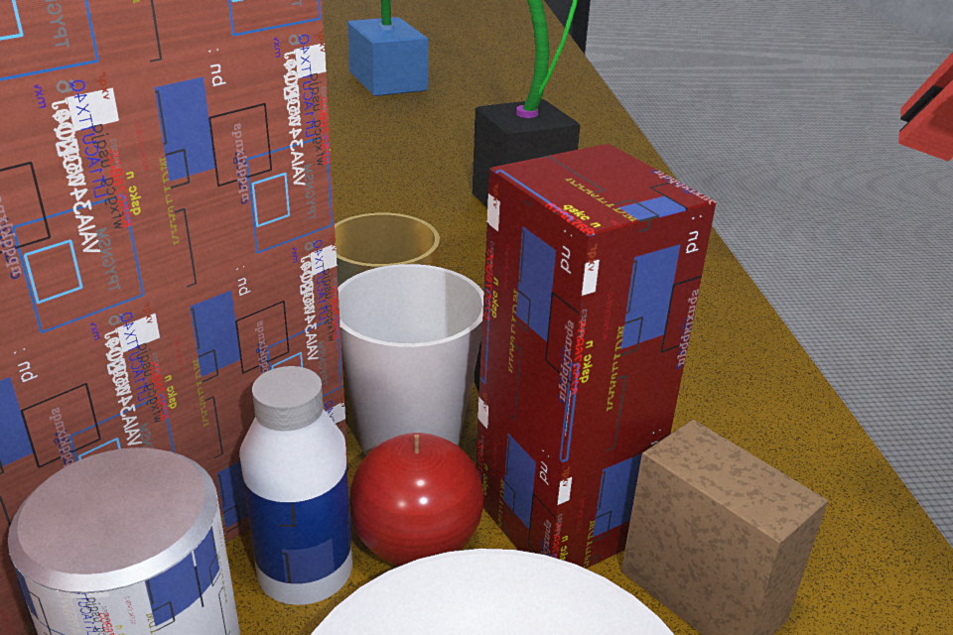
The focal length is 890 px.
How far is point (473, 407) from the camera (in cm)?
56.7
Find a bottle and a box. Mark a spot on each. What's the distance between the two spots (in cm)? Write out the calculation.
Bottle: pixel (296, 489), depth ≈ 39.2 cm
Box: pixel (719, 534), depth ≈ 39.3 cm
Gap across the image ≈ 18.8 cm
Depth gap = 39.3 - 39.2 = 0.1 cm
Distance = √(gap across the image² + depth gap²) = √(18.8² + 0.1²) = 18.8 cm
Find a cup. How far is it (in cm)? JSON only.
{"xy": [409, 371], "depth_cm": 46.2}
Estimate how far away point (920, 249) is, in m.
2.33
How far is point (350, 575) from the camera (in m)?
0.45
